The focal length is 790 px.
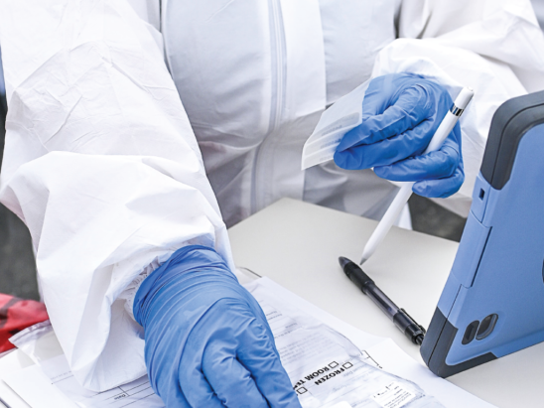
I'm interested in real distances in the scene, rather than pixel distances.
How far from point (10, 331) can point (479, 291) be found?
61 cm

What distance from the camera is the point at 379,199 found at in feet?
3.83

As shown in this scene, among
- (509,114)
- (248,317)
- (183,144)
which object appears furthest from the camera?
(183,144)

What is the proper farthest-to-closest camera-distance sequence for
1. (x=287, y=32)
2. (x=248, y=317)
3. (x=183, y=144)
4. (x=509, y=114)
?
(x=287, y=32) → (x=183, y=144) → (x=248, y=317) → (x=509, y=114)

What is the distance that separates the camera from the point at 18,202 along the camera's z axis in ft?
2.58

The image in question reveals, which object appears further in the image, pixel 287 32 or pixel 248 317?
pixel 287 32

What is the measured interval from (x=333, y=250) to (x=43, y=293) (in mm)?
308

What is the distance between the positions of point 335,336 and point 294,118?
1.16 feet

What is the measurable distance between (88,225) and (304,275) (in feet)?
0.79

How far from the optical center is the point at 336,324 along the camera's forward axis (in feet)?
2.42

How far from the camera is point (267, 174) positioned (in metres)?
1.05

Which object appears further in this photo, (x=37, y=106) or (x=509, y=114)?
(x=37, y=106)

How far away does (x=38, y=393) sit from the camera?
0.66 metres

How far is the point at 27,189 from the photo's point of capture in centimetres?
74

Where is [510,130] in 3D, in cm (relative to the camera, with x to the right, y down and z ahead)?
(15, -5, 49)

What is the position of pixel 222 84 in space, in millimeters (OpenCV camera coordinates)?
(-59, -145, 967)

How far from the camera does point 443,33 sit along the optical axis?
3.58 feet

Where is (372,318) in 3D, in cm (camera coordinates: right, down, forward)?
(10, 11, 75)

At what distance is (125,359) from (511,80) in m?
0.60

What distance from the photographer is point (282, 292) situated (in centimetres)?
79

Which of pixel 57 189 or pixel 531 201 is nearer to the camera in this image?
pixel 531 201

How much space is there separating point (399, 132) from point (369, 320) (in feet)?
0.66

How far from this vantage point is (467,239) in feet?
1.83
